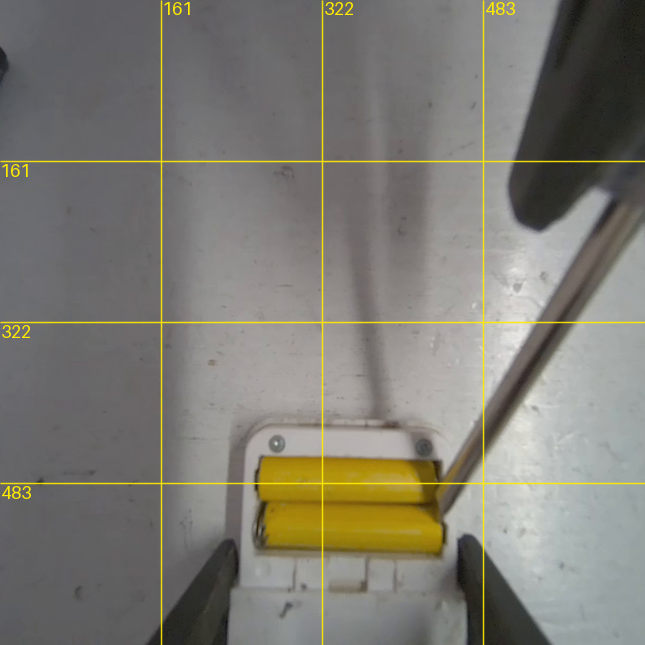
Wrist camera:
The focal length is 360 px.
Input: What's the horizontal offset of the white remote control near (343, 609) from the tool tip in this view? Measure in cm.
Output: 0.3 cm right.
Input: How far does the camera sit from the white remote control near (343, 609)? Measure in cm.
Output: Approx. 8.1 cm.
